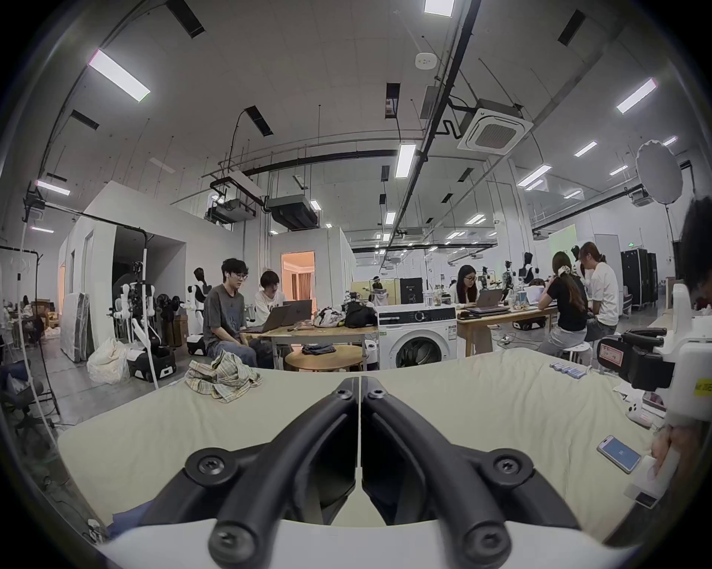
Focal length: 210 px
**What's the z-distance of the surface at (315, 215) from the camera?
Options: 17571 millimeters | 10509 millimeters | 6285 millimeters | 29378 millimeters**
6285 millimeters

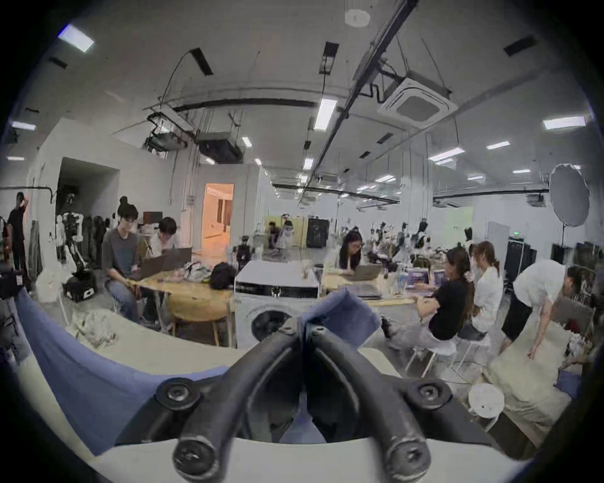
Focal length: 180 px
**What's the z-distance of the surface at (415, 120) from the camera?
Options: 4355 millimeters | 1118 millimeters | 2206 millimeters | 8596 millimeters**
2206 millimeters

